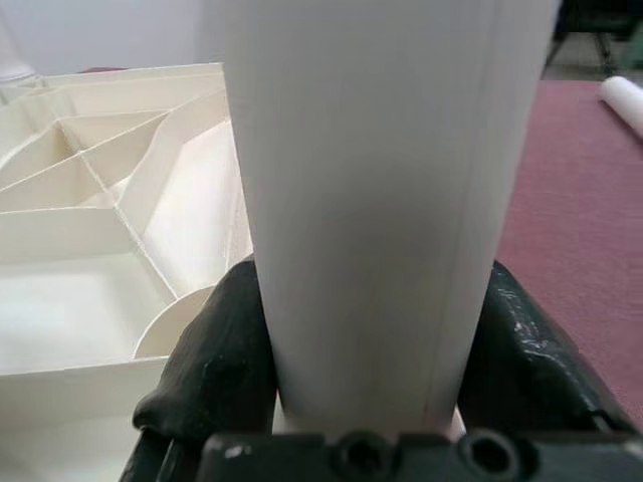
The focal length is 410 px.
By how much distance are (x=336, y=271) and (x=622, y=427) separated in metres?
0.043

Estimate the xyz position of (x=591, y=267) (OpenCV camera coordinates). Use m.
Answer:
(0.128, 0.015, 0.193)

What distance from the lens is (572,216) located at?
228 mm

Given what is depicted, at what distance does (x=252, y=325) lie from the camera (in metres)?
0.065

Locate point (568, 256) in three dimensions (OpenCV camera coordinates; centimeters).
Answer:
(12.2, 1.0, 20.1)

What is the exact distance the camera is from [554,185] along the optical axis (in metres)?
0.255

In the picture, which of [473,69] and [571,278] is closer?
[473,69]

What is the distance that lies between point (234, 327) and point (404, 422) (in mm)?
32

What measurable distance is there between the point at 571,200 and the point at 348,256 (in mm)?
238

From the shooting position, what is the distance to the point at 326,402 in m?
0.068

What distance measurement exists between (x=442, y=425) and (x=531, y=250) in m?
0.161

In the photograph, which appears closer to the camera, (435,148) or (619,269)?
(435,148)

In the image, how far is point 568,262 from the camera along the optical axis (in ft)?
0.647

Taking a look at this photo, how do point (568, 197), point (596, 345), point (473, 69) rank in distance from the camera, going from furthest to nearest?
point (568, 197)
point (596, 345)
point (473, 69)

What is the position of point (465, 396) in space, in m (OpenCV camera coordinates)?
(0.025, 0.028, 0.071)

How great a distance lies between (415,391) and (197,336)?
1.37 inches

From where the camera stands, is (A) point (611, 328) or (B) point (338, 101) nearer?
(B) point (338, 101)

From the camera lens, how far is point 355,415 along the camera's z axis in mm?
68

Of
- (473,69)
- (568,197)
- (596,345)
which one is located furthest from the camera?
(568,197)

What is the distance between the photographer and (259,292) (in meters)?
0.070

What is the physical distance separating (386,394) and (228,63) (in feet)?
0.176

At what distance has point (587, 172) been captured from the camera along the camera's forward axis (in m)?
0.267

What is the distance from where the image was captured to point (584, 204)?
0.238 m
